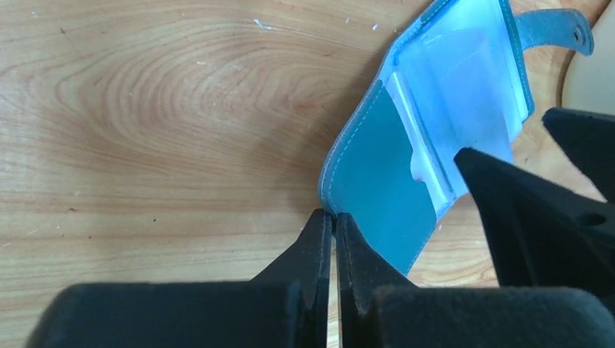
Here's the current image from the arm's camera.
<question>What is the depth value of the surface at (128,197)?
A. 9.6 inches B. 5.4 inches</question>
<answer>B</answer>
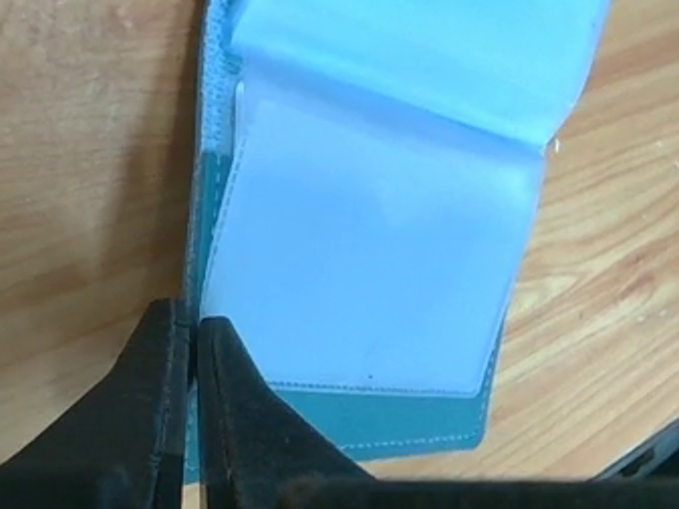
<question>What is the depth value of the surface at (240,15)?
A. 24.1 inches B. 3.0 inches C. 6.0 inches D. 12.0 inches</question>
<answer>C</answer>
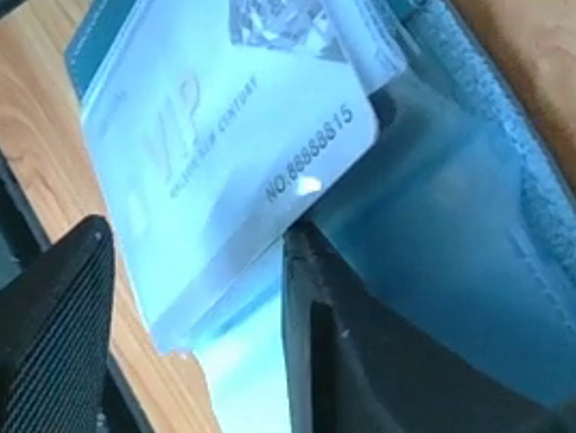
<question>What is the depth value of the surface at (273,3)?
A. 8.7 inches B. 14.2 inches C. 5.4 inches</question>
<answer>C</answer>
